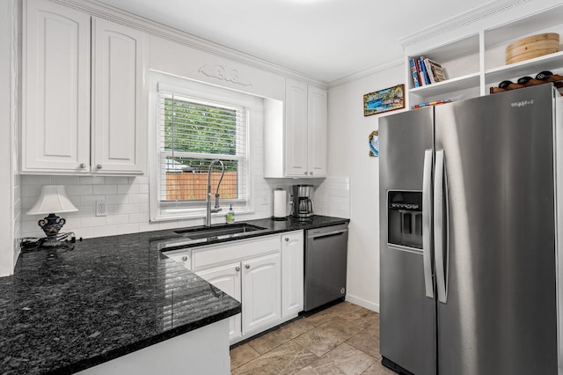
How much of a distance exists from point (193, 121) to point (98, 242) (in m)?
1.32

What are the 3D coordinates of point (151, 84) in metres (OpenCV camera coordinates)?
(-1.09, -0.86, 2.51)

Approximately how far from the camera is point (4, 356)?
0.73 metres

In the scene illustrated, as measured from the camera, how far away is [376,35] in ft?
7.94

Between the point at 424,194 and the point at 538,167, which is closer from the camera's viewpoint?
the point at 538,167

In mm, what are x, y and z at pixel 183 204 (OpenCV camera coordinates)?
(-901, 158, 2746)

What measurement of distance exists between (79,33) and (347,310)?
126 inches

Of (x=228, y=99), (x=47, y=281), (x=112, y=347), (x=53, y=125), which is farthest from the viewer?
(x=228, y=99)

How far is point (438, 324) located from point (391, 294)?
0.34 meters

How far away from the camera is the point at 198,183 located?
285 centimetres

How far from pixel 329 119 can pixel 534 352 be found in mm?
2747

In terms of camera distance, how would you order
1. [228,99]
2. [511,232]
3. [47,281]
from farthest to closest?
1. [228,99]
2. [511,232]
3. [47,281]

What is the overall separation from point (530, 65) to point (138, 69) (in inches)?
103

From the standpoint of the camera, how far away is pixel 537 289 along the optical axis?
4.72 ft

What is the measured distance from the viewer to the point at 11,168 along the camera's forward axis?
1334 millimetres

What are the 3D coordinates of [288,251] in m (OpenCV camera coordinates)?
(0.06, 0.59, 2.74)

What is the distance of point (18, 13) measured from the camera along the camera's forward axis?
1.68m

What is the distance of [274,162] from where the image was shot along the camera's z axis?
3174 millimetres

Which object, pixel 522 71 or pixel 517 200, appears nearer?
pixel 517 200

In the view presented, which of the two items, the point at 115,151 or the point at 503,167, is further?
the point at 115,151

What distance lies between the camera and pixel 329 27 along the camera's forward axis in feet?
7.54

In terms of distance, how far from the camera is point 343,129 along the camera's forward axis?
11.2 feet

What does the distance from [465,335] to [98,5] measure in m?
3.01
